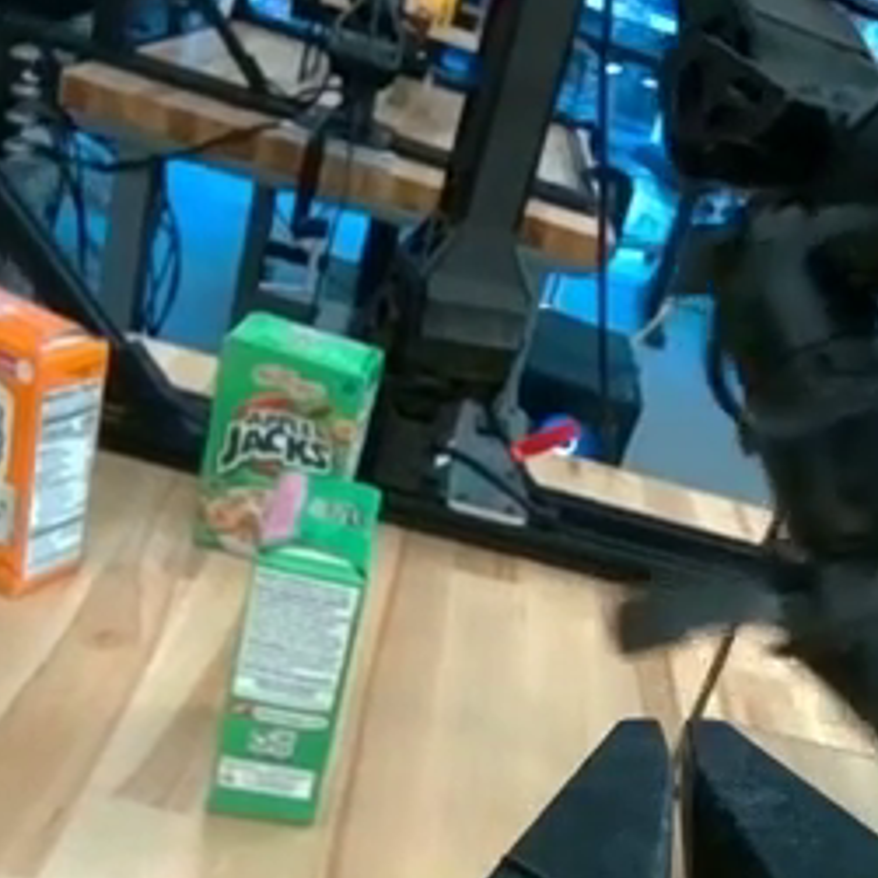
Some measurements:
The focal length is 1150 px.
**To place the orange box located at [1, 365] at the horizontal centre of the image, should we move it left or right?**
right

**Given the location of the green box located at [320, 536], what camera-frame translation (left/right, up/down, forward/back) would bring the orange box located at [1, 365] to it? In cm, please. No need to be exact. Positive means right and up and forward.**
[15, -8, -7]

**Does the green box located at [320, 536] have a width above 8.9 centimetres?**
no

